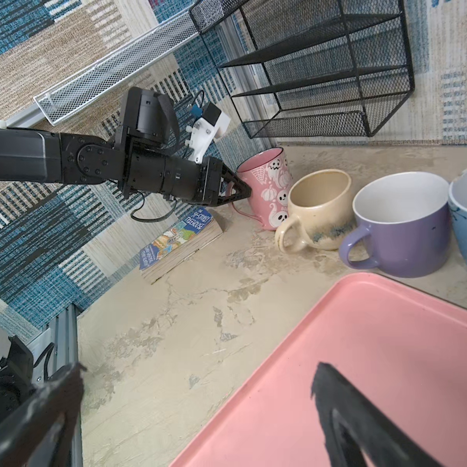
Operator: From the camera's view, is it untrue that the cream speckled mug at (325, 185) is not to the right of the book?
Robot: yes
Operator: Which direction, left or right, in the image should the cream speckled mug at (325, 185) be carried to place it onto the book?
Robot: left
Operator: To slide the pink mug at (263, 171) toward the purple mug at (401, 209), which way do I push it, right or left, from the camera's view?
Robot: right
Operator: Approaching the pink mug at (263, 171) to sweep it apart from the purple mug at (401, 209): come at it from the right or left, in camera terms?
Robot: right
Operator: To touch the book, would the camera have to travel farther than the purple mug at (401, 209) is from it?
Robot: yes
